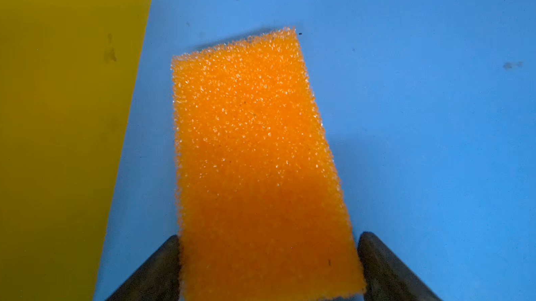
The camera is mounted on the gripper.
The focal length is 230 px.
Input: What forward distance along the approach axis separates the fingertips from the orange-topped sponge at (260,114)? Give it in metres. Number only.
Output: 0.036
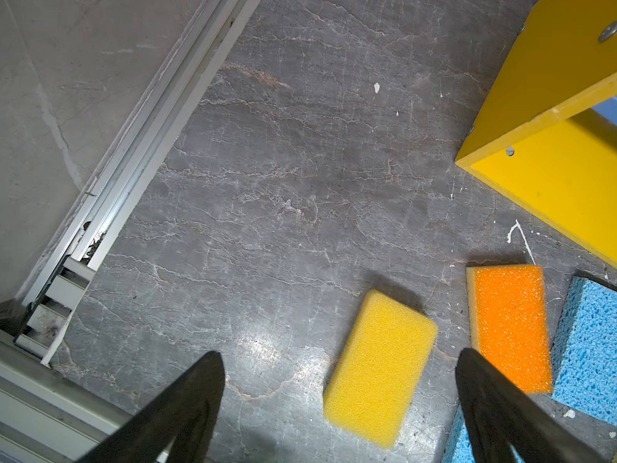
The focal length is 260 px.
Input: What forward distance along the approach axis separates the fingertips from the orange-topped sponge at (505,288)? Give it in metres. Number only.
Output: 0.135
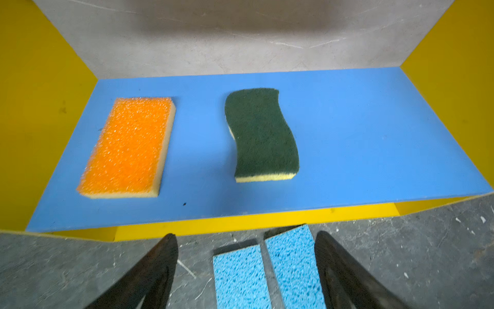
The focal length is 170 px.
Input: What forward distance along the approach axis separates the fingertips from the orange-topped sponge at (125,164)? Give it in metres. Number only.
Output: 0.092
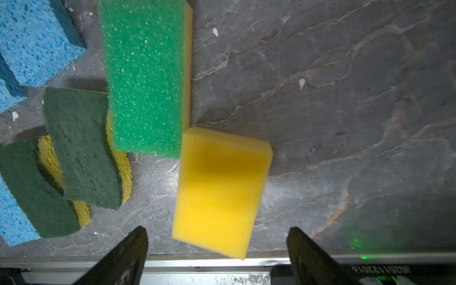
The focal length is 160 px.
Input: What forward distance along the approach axis separates the fingertips from the scourer at (146,28)? Give it in metres. Number only.
Output: 0.080
